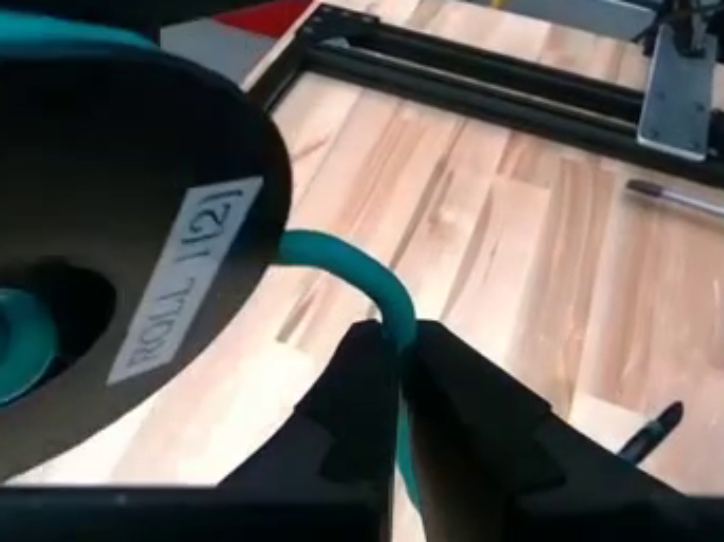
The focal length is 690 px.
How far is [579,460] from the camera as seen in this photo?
0.064m

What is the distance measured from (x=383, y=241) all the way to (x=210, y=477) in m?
0.198

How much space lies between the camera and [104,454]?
0.359 m

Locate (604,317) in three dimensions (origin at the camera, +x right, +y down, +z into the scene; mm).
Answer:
(154, 29, 449)

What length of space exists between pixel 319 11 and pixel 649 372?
16.49 inches

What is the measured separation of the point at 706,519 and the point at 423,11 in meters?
0.691

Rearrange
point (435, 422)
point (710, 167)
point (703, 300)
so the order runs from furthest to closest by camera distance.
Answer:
point (710, 167), point (703, 300), point (435, 422)

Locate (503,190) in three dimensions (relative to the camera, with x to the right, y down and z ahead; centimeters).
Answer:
(10.5, -6.1, 51.7)

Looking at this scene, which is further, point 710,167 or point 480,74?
point 480,74

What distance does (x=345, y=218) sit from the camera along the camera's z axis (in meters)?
0.486

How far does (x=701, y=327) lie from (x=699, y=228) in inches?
3.66

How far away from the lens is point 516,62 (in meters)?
0.595

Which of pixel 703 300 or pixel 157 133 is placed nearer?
pixel 157 133

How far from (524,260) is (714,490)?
0.174 meters

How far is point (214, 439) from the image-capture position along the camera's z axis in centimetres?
37.1

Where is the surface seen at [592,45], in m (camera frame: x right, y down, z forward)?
(0.218, -0.216, 0.653)

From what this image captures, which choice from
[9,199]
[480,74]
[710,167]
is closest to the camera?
[9,199]

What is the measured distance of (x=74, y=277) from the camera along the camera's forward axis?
0.192 feet

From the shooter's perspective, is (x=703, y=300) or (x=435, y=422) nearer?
(x=435, y=422)

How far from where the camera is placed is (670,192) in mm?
514

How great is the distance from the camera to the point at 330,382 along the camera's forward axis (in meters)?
0.081

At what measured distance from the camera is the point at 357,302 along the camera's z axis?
1.444 ft

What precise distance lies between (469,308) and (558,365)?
0.207 feet
